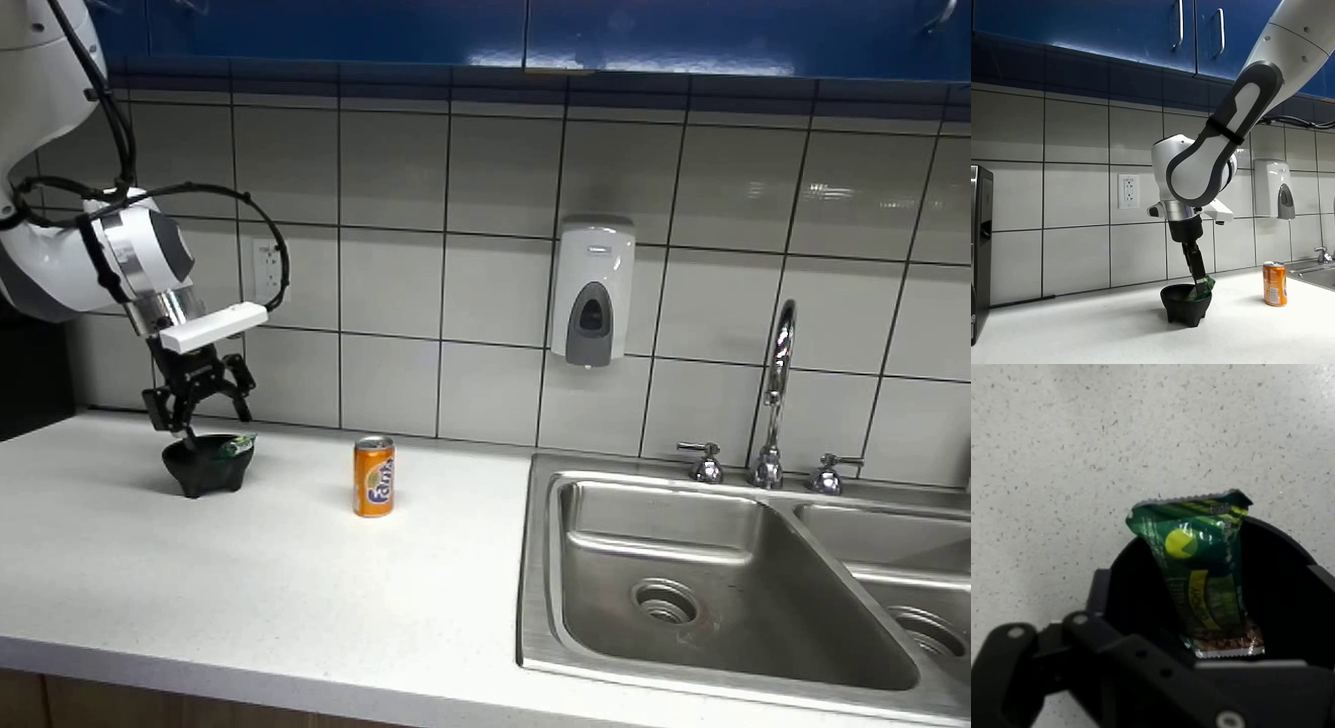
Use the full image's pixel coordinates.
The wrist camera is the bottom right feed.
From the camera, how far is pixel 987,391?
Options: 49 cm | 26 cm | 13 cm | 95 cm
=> 26 cm
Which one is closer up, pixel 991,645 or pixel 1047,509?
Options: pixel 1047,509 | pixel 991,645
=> pixel 991,645
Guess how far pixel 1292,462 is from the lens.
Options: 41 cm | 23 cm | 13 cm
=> 23 cm
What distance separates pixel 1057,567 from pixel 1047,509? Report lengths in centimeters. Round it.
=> 4 cm.
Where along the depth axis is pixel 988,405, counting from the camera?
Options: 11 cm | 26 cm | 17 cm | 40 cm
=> 26 cm
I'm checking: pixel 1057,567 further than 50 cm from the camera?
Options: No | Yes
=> No
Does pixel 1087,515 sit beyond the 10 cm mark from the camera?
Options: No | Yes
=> Yes
